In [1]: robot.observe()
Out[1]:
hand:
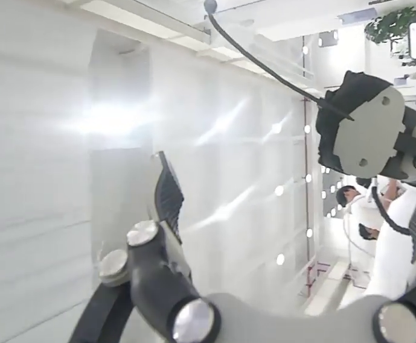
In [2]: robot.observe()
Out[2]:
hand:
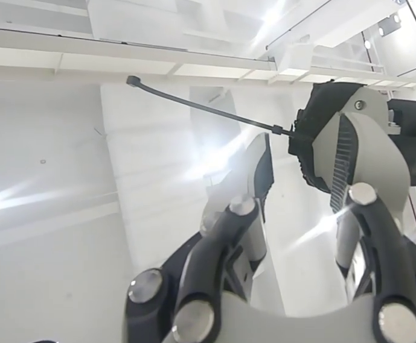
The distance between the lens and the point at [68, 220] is 5.0 m.
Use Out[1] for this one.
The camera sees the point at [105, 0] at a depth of 4.0 m.
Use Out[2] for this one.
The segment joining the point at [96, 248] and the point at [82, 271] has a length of 0.3 m.
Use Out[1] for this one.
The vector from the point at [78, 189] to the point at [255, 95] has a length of 3.7 m.
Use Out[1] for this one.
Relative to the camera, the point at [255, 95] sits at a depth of 6.2 m.
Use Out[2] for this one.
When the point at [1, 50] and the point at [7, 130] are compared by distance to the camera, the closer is the point at [1, 50].
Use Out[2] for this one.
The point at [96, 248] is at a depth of 5.1 m.
